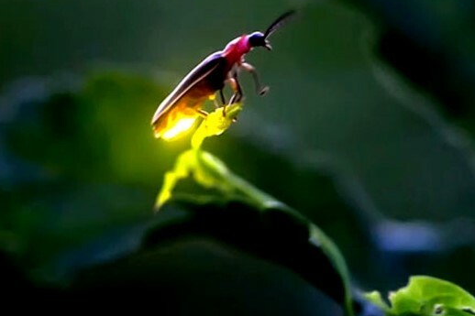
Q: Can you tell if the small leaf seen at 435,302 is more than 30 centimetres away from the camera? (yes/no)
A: no
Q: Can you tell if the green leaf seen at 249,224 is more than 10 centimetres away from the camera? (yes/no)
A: yes
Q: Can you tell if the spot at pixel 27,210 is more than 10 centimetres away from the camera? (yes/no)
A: yes
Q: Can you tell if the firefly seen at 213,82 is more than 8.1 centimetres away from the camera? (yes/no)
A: yes
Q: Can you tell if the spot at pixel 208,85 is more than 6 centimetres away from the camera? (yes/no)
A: yes
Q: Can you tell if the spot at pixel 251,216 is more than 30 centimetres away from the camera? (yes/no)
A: no
